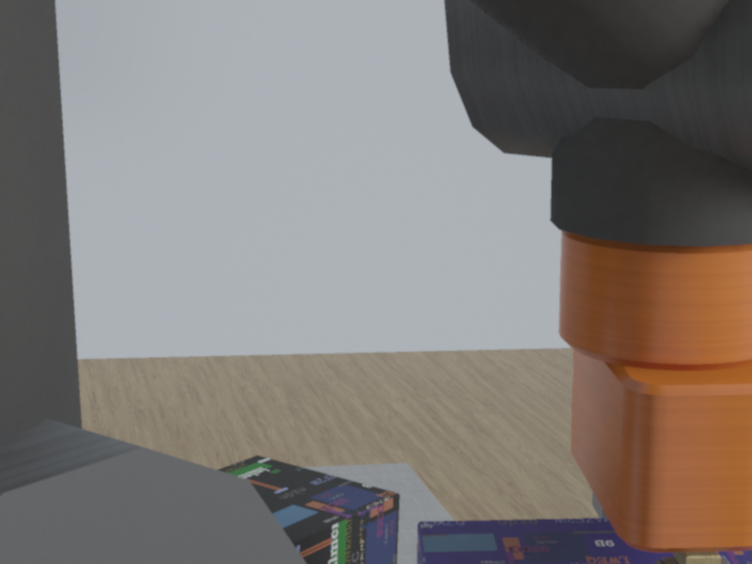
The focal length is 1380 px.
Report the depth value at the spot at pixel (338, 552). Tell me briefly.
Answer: Roughly 66 centimetres from the viewpoint.
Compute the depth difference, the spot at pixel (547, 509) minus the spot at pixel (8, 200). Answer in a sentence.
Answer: Depth difference is 342 centimetres.
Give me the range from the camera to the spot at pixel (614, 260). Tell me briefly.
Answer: Roughly 43 centimetres.
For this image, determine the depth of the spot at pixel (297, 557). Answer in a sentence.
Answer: The camera is 21 centimetres from the spot at pixel (297, 557).
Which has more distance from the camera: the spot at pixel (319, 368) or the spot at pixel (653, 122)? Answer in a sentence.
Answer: The spot at pixel (319, 368), it's more distant.
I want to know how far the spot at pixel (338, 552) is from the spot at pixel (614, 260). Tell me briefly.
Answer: roughly 28 centimetres
